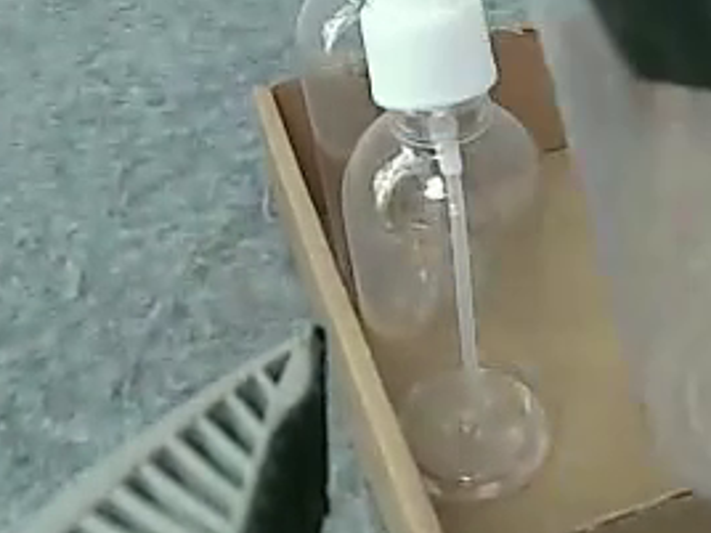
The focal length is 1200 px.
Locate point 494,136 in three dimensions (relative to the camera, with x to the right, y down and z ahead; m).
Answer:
(0.027, -0.025, 0.230)

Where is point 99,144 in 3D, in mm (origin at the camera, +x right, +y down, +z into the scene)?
(-80, -38, 379)

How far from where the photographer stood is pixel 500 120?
22.9 cm

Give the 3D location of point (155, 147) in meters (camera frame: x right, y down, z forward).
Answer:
(-0.062, -0.037, 0.375)

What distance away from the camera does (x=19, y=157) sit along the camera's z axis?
1.248ft

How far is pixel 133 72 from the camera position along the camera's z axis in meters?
0.403

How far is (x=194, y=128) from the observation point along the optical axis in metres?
0.378

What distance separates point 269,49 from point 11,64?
0.088 meters

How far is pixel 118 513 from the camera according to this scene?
0.325 ft

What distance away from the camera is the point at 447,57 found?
21.8 cm

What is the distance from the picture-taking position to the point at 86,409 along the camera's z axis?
1.002ft

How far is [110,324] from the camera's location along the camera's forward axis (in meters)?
0.325

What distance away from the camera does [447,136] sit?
22.9 centimetres
